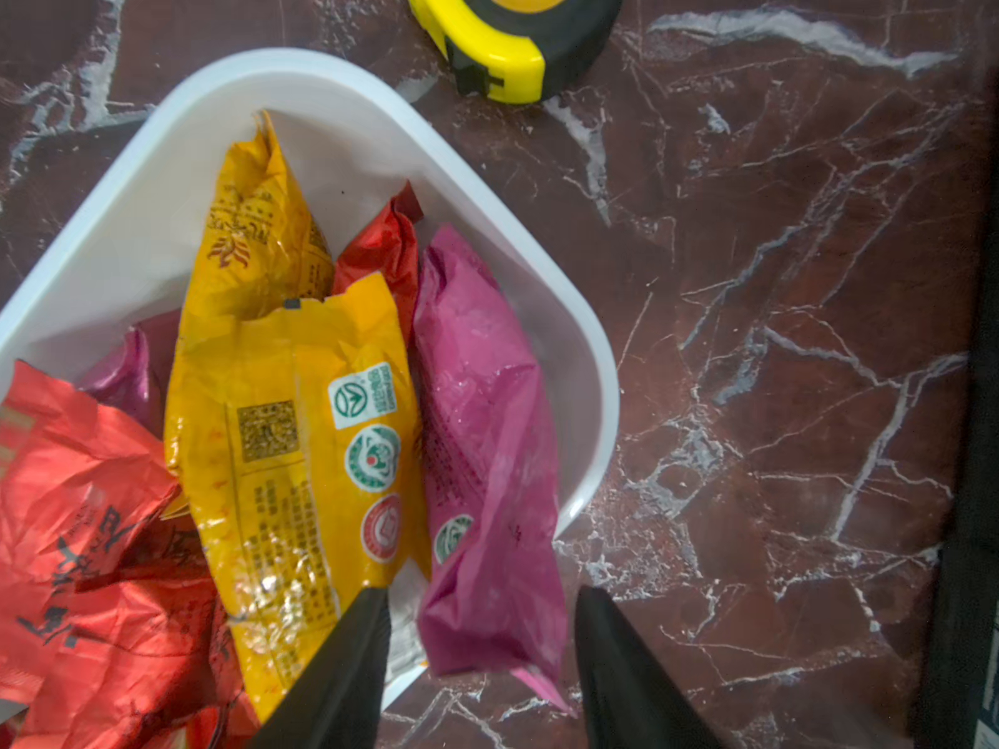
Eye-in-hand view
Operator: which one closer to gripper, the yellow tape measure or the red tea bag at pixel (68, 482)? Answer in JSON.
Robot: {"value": "red tea bag"}
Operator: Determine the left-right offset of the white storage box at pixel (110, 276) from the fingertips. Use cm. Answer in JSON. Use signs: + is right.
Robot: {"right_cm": -12.2}
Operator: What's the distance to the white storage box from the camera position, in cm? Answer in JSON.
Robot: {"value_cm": 13.7}
